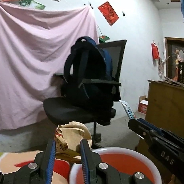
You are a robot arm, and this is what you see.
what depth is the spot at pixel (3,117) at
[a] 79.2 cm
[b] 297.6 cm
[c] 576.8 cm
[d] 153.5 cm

[a]

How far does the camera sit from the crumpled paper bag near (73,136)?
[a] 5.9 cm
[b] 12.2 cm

[b]

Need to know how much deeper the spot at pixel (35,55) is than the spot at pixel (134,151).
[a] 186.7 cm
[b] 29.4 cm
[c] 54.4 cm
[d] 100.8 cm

[c]

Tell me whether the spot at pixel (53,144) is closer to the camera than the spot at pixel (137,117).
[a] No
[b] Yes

[b]

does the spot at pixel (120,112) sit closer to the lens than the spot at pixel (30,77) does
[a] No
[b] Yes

[a]

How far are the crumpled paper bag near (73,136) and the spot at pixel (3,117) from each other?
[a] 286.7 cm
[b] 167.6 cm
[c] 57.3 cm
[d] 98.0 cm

[d]

